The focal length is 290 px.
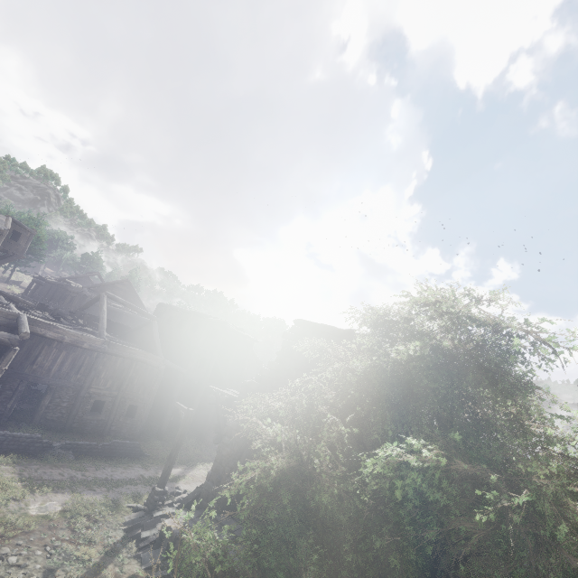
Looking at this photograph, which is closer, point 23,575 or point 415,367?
point 415,367

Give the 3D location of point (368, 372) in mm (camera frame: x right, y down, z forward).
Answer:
(1743, 1821, 6301)

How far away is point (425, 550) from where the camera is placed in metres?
4.62

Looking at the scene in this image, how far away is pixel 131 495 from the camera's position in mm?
13844

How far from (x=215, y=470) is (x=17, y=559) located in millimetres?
7052

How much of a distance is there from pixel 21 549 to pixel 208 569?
1004cm

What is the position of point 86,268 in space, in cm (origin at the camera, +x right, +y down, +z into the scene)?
(-3990, -400, 5688)

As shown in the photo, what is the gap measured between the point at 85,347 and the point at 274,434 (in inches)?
730

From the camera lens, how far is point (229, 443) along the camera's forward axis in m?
14.1

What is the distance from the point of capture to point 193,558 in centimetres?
359

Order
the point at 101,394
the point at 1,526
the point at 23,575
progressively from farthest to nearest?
the point at 101,394, the point at 1,526, the point at 23,575

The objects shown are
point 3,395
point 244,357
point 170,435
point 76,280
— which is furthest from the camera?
point 76,280

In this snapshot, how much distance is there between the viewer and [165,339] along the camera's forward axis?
28625 mm

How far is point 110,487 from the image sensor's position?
14.0 meters

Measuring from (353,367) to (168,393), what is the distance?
23670mm

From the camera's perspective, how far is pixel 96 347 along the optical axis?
62.8ft

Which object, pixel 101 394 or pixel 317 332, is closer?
pixel 317 332

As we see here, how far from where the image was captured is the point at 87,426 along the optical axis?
19047 millimetres

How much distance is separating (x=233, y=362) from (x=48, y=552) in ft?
75.3

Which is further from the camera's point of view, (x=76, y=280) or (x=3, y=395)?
(x=76, y=280)

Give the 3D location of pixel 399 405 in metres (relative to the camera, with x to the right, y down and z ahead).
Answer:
(2.32, 2.45, 6.07)

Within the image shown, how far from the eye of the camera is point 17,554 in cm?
874

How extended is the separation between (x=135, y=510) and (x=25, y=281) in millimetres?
58811
